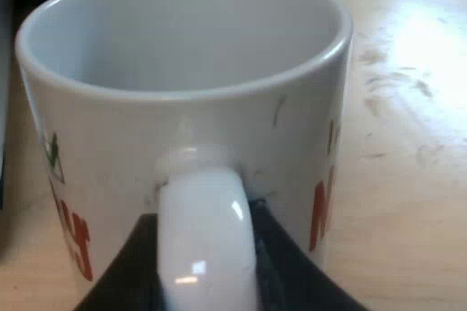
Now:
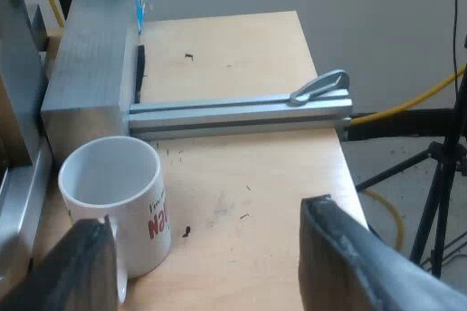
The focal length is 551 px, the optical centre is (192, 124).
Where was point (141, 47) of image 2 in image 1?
out of view
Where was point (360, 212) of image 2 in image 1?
out of view
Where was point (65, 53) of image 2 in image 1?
out of view
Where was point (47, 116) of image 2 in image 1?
out of view
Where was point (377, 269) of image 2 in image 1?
on the gripper
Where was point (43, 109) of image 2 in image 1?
out of view
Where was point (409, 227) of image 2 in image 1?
hidden
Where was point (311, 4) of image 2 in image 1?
out of view
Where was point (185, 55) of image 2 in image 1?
out of view
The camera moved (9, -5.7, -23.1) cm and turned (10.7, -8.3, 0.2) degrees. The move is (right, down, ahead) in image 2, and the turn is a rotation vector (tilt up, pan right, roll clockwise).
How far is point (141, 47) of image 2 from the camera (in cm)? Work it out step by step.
Match in image 1: out of view, so can't triangulate
Depth ≈ 75.9 cm
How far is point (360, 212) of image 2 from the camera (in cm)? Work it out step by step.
Match in image 1: out of view, so can't triangulate
Depth ≈ 51.5 cm
